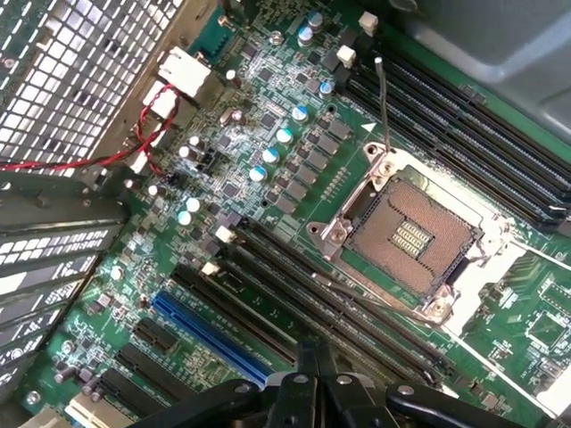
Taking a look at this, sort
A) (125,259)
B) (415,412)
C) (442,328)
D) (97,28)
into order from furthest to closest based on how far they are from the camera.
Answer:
(125,259)
(442,328)
(97,28)
(415,412)

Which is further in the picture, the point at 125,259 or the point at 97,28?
the point at 125,259

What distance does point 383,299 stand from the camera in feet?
0.666

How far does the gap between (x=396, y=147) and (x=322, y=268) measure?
82 millimetres

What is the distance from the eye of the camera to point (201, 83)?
0.587 ft

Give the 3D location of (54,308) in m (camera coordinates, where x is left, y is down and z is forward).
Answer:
(0.137, 0.054, 0.207)

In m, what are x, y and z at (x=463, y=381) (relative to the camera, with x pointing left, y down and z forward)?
(-0.095, 0.087, 0.184)

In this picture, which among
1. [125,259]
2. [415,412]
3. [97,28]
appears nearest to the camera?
[415,412]

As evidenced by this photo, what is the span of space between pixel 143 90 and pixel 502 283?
0.224m

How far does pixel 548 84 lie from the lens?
0.164m

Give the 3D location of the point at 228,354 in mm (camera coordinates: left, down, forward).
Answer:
(32, 79, 203)

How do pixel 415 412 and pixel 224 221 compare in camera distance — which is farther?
pixel 224 221

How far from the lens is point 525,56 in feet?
0.522

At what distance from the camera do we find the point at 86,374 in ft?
0.721

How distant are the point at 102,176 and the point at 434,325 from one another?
8.00 inches

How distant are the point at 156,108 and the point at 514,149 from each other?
0.644 feet

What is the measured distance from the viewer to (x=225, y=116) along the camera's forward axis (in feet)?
0.672

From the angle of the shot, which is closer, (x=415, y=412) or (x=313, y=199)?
(x=415, y=412)

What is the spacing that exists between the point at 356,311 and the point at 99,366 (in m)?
0.166

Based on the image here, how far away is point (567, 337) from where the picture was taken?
0.197m

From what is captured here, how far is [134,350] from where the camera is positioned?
21.5cm

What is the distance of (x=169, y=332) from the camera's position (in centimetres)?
21.7

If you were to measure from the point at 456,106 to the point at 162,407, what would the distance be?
251mm
